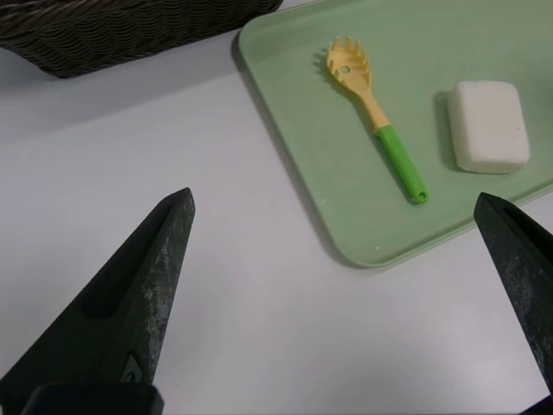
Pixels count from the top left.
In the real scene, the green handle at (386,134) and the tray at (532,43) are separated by 0.218 metres, point to point.
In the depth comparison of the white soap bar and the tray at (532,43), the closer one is the white soap bar.
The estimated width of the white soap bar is 0.063 metres.
